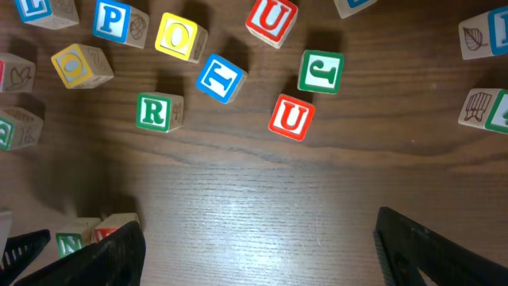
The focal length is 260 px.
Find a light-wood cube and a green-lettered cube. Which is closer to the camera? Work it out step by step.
Light-wood cube: at (17, 67), depth ≈ 23.9 cm
Green-lettered cube: at (321, 64), depth ≈ 19.5 cm
Compare the depths: 19.5 < 23.9
Answer: green-lettered cube
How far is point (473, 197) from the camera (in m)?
0.231
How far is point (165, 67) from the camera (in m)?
0.240
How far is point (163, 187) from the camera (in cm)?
26.7
